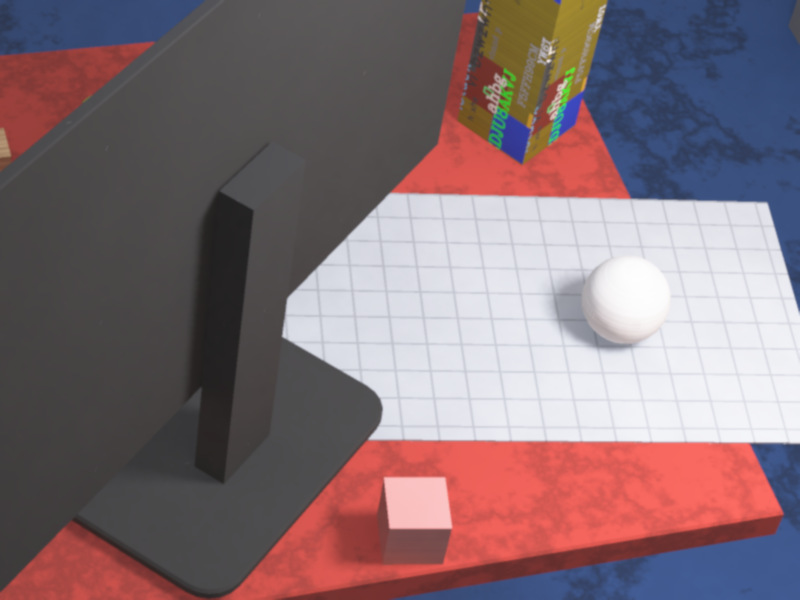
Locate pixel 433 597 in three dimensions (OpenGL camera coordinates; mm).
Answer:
(38, -334, -2373)

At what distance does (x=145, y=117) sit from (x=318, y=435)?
0.419m

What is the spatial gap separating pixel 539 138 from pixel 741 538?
0.382 meters

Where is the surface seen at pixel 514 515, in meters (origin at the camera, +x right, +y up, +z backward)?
(0.080, -0.151, -1.479)

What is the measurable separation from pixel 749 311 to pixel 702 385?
0.091 meters

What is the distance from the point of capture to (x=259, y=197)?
1259mm

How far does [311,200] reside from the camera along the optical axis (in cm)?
140.7

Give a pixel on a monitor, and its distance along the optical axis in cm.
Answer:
(200,279), 130.5 cm

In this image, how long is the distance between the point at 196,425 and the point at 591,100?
158.8cm

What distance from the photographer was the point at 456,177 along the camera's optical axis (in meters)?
1.699

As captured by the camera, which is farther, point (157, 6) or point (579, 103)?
point (157, 6)

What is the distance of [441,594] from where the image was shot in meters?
2.377

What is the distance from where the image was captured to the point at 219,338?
134.9 cm

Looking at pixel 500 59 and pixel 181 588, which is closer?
pixel 181 588

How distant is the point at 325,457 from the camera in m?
1.477

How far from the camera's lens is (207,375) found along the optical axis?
138.2cm

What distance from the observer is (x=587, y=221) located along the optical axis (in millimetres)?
1682

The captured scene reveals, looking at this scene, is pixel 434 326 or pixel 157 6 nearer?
pixel 434 326
